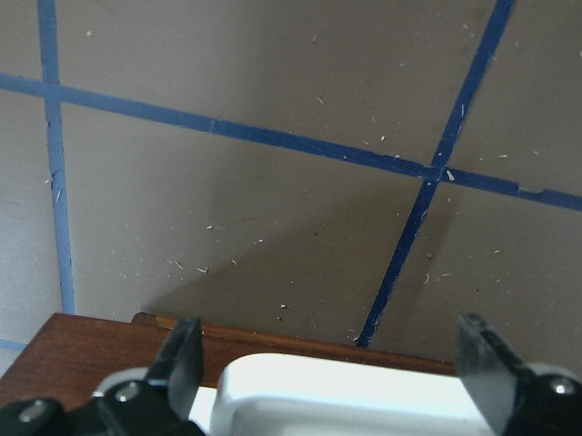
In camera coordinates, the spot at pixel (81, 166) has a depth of 278 millimetres.
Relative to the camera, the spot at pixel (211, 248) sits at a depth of 304 millimetres.
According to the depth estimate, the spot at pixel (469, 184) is 270 millimetres from the camera.
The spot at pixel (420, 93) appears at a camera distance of 243 millimetres.
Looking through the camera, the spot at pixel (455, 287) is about 309 millimetres away.
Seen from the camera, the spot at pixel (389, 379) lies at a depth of 164 millimetres.
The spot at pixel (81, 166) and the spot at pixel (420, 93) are 218 millimetres apart.
